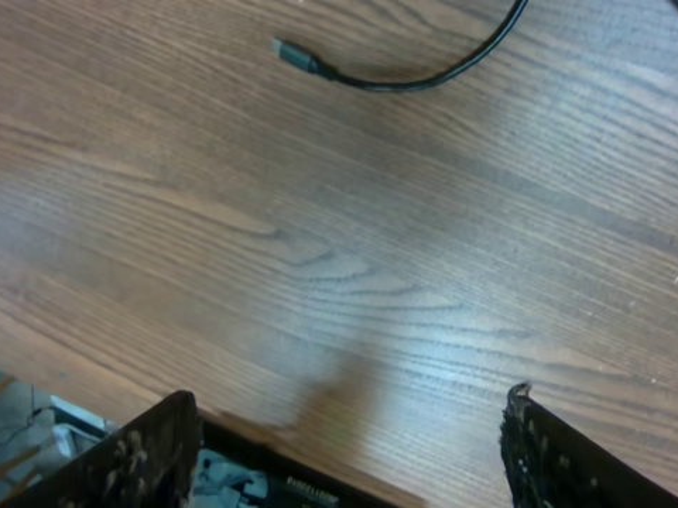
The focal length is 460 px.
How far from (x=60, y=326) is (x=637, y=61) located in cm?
47.6

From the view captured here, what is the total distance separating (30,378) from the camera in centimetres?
46.2

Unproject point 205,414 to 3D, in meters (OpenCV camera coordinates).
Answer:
(-0.119, 0.144, 0.413)

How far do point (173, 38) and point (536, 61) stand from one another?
215mm

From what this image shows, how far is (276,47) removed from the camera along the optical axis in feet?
0.89

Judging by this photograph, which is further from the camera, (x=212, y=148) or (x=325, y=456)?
(x=325, y=456)

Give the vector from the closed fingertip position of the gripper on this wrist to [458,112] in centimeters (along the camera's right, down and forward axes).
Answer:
(6.6, -11.4, 16.3)

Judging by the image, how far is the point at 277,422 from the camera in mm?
393

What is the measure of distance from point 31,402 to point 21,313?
1.62 m

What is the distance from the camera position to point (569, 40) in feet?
0.76

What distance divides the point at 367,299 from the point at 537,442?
0.25 meters

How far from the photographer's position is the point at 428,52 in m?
0.25

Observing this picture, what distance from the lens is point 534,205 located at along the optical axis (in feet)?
0.87

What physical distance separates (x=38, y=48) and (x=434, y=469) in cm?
42.3

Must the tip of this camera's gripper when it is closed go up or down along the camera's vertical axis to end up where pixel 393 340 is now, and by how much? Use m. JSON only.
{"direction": "down", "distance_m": 0.029}

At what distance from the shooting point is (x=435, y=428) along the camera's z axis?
1.149ft

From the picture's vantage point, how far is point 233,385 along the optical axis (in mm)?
390

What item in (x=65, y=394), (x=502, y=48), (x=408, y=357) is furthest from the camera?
(x=65, y=394)

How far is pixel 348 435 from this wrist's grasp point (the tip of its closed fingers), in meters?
0.30

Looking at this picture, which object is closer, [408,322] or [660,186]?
[660,186]

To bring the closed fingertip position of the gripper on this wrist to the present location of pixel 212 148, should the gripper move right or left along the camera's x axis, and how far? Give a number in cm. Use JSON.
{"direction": "left", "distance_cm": 8.6}

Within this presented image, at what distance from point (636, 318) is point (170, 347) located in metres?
0.35

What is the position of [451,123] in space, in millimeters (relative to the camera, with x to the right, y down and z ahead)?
(65, -75, 262)

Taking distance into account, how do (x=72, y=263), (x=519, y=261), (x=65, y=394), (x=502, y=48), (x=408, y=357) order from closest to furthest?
(x=502, y=48)
(x=519, y=261)
(x=408, y=357)
(x=72, y=263)
(x=65, y=394)

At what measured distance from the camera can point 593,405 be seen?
30.6 cm

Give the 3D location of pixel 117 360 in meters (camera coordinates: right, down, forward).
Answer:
(-0.198, 0.096, 0.417)

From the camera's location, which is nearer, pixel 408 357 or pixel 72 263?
pixel 408 357
